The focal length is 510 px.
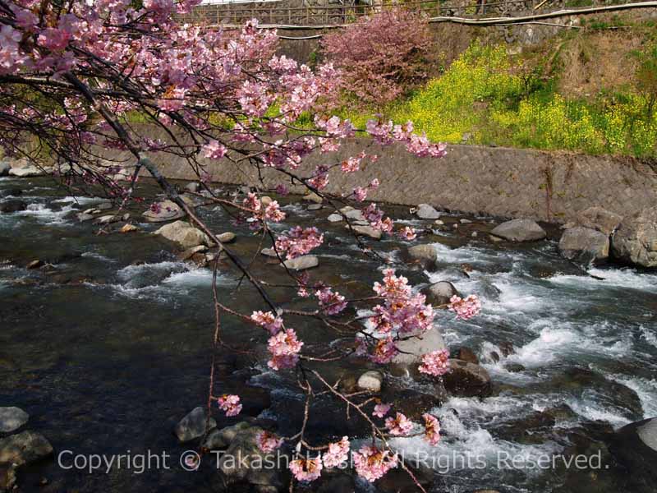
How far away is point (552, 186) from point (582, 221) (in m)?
1.53

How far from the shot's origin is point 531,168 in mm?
14328

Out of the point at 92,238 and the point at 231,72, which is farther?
the point at 92,238

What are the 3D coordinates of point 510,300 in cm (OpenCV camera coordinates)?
(322, 95, 912)

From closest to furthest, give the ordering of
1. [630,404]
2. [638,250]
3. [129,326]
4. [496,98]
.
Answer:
[630,404]
[129,326]
[638,250]
[496,98]

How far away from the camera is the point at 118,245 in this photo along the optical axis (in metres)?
11.6

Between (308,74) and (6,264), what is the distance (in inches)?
321

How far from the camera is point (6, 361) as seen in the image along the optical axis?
6.59m

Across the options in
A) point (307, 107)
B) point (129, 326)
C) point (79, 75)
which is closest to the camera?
point (79, 75)

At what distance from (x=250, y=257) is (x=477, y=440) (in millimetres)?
6661

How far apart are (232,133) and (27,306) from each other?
650 centimetres

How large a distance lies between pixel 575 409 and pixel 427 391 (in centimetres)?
167

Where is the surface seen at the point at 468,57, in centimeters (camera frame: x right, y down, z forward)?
(594, -803, 2184)

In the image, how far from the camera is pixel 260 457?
15.5ft

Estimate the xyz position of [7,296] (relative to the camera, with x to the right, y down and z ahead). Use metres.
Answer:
(-5.34, 0.83, 8.57)

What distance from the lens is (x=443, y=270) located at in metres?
10.5

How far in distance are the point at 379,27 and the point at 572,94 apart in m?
8.51

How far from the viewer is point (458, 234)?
13.0 metres

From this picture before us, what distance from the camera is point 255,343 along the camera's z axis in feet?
23.5

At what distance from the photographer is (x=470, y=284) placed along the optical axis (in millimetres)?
9586

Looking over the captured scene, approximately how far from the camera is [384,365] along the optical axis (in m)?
6.56

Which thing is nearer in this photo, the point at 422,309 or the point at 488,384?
the point at 422,309

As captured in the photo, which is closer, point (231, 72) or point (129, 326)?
point (231, 72)
